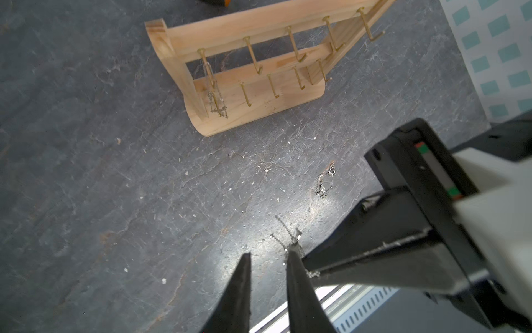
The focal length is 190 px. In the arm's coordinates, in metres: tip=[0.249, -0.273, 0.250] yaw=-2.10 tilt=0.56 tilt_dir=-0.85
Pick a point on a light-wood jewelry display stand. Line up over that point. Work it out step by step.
Light-wood jewelry display stand: pixel (235, 105)
Going straight down, the gripper lands at: (242, 200)
Offset right in the image ≈ -0.014 m
Offset up in the image ≈ 0.152 m
Image right, in the arm's axes = (cos(yaw), sin(yaw)) = (cos(-2.10), sin(-2.10)) = (-0.505, -0.863)
Image up, in the arm's axes = (-sin(yaw), cos(yaw)) = (0.863, -0.505)
Move = offset right × image right + offset up × image up = -0.014 × (-0.505, -0.863) + 0.152 × (0.863, -0.505) = (0.138, -0.065) m
Goal = tip + move = (0.249, -0.273) + (0.138, -0.065) = (0.387, -0.338) m
Length of the move = √(0.138² + (-0.065)²) = 0.153 m
Lined up before moving (within 0.02 m)? 0.153 ≥ 0.02, so no
